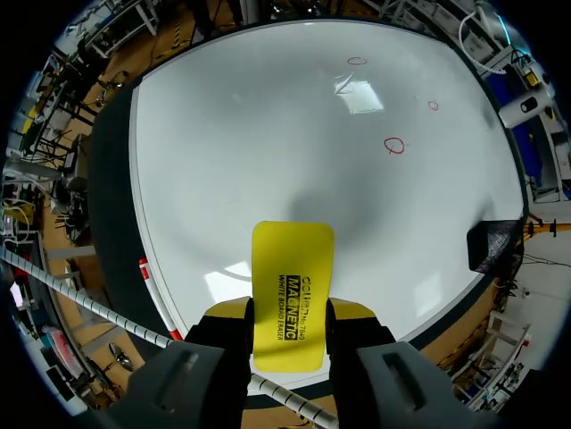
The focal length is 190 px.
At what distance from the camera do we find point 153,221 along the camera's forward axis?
0.194 metres

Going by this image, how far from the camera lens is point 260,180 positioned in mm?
199

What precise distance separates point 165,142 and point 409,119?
0.344 m

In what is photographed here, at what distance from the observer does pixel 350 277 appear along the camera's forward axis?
0.198 metres

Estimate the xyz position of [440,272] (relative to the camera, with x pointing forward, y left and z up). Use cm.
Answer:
(20.1, -21.9, -7.8)

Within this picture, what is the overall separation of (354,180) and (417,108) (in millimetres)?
184

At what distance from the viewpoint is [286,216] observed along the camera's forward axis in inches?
7.80

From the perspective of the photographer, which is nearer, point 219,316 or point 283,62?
point 219,316

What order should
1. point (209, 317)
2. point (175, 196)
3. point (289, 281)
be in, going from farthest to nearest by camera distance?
point (175, 196) > point (289, 281) > point (209, 317)

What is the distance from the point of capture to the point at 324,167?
0.658 feet

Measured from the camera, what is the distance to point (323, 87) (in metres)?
0.204

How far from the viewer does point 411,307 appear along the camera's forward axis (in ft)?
0.653

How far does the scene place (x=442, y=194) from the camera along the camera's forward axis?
0.204 meters

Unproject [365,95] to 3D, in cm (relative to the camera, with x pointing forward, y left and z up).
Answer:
(20.6, -10.5, 17.2)

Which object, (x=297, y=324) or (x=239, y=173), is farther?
(x=239, y=173)

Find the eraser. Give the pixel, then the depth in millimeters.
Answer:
[292,299], 107 millimeters

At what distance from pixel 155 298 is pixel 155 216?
110mm

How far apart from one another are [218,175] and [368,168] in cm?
17.4
